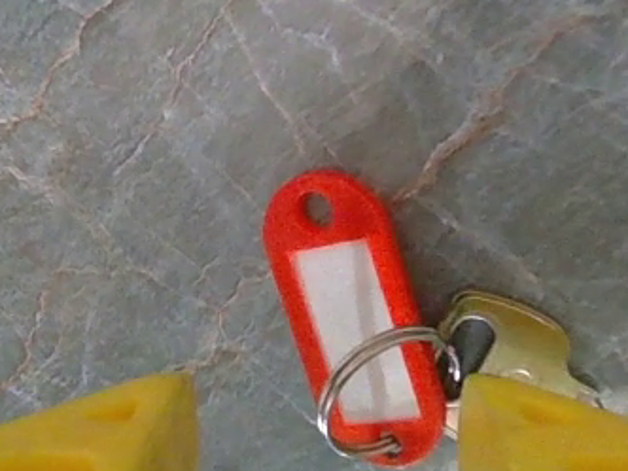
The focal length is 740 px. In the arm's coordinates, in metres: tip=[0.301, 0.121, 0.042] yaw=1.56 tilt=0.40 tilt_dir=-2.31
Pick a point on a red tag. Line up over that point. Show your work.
Red tag: pixel (333, 258)
Going straight down, the gripper lands at: (370, 337)
Offset right in the picture ≈ -0.006 m
Offset up in the picture ≈ 0.011 m
Picture right, in the arm's axes = (cos(yaw), sin(yaw)) = (cos(1.56), sin(1.56)) = (0.011, 1.000)
Picture up, in the arm's axes = (-sin(yaw), cos(yaw)) = (-1.000, 0.011)
Move = offset right × picture right + offset up × picture up = -0.006 × (0.011, 1.000) + 0.011 × (-1.000, 0.011) = (-0.011, -0.006) m
New position = tip + move = (0.301, 0.121) + (-0.011, -0.006) = (0.290, 0.115) m
Distance to move = √((-0.011)² + (-0.006)²) = 0.013 m
Lined up before moving (within 0.02 m)? 0.013 < 0.02, so yes
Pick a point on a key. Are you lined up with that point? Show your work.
Key: pixel (498, 335)
Going straight down, the gripper lands at: (370, 337)
Offset right in the picture ≈ 0.018 m
Offset up in the picture ≈ 0.000 m
Picture right, in the arm's axes = (cos(yaw), sin(yaw)) = (cos(1.56), sin(1.56)) = (0.011, 1.000)
Picture up, in the arm's axes = (-sin(yaw), cos(yaw)) = (-1.000, 0.011)
Move = offset right × picture right + offset up × picture up = 0.018 × (0.011, 1.000) + 0.000 × (-1.000, 0.011) = (0.000, 0.018) m
New position = tip + move = (0.301, 0.121) + (0.000, 0.018) = (0.301, 0.139) m
Distance to move = √(0.000² + 0.018²) = 0.018 m
Lined up (within 0.02 m)? 0.018 < 0.02, so yes
